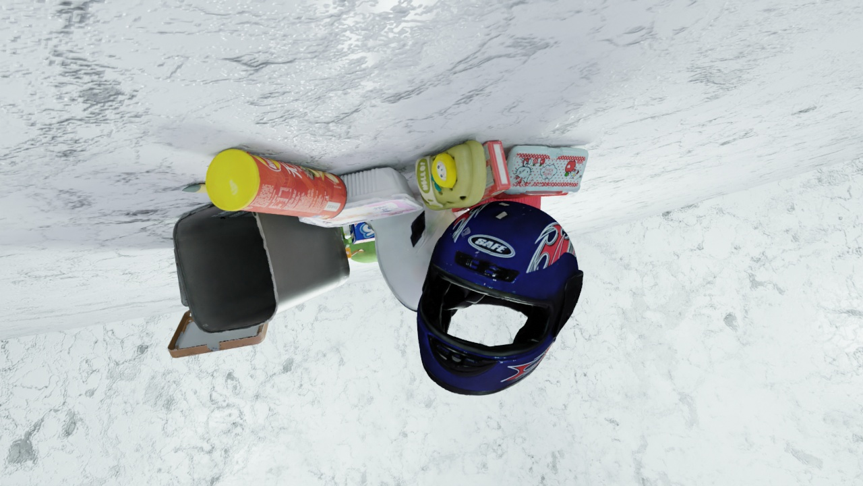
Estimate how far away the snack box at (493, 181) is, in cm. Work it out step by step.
Opposite edges: (497, 140), (463, 210)
Real size across the line of sight ≈ 12.4 cm
Size in the image = √((497 − 463)² + (210 − 140)²) = 78 px
Focal length ≈ 620 px
Depth = focal length × real size / size in the image = 620 × 12.4 / 78 = 98.6 cm
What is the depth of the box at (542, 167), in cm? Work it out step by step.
Opposite edges: (507, 163), (586, 165)
Real size across the line of sight ≈ 13.6 cm
Size in the image = √((586 − 507)² + (165 − 163)²) = 79 px
Depth = focal length × real size / size in the image = 620 × 13.6 / 79 = 106.7 cm
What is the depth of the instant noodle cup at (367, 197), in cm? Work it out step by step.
Opposite edges: (299, 219), (415, 198)
Real size across the line of sight ≈ 18.4 cm
Size in the image = √((415 − 299)² + (219 − 198)²) = 118 px
Depth = focal length × real size / size in the image = 620 × 18.4 / 118 = 96.7 cm
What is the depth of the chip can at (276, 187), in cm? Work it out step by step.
Opposite edges: (206, 172), (343, 208)
Real size across the line of sight ≈ 18.3 cm
Size in the image = √((343 − 206)² + (208 − 172)²) = 142 px
Depth = focal length × real size / size in the image = 620 × 18.3 / 142 = 79.9 cm
